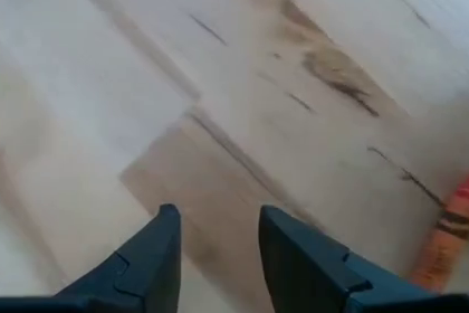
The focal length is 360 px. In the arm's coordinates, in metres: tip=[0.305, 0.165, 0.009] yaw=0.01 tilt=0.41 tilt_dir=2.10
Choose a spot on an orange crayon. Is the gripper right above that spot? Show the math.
Orange crayon: pixel (452, 231)
Where the gripper would land: (232, 210)
Gap right in the picture ≈ 0.070 m
Gap up in the picture ≈ -0.005 m
Picture right, in the arm's axes = (cos(yaw), sin(yaw)) = (cos(0.01), sin(0.01)) = (1.000, 0.010)
Picture up, in the arm's axes = (-sin(yaw), cos(yaw)) = (-0.010, 1.000)
Move = gap right · picture right + gap up · picture up = 0.070 · (1.000, 0.010) + (-0.005) · (-0.010, 1.000) = (0.070, -0.004) m
Target = tip + move = (0.305, 0.165) + (0.070, -0.004) = (0.375, 0.161) m
Distance to move = √(0.070² + (-0.004)²) = 0.070 m
Lined up (within 0.02 m)? 0.070 ≥ 0.02, so no
